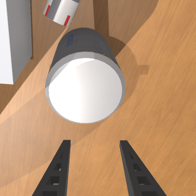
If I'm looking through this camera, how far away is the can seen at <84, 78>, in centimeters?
17.7 cm

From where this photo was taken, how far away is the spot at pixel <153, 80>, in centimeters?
30.7 cm

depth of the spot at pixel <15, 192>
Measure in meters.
0.408 m

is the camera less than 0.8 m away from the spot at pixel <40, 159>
Yes

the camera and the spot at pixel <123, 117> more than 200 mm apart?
Yes

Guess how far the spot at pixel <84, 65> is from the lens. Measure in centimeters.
17.1 cm

